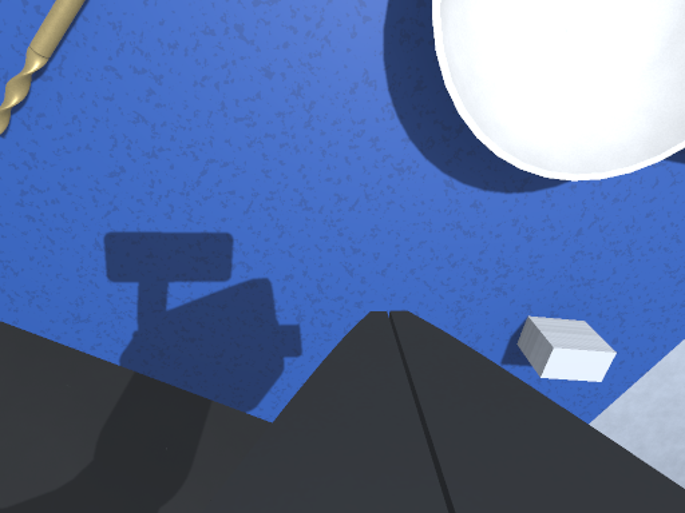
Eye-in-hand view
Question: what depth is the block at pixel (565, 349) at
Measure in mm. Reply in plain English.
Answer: The scene depth at the block at pixel (565, 349) is 235 millimetres.

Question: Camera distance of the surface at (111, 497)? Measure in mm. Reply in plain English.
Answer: Measured from the camera, the surface at (111, 497) is 242 millimetres away.

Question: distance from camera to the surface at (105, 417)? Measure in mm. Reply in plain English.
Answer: The camera is separated from the surface at (105, 417) by 278 millimetres.

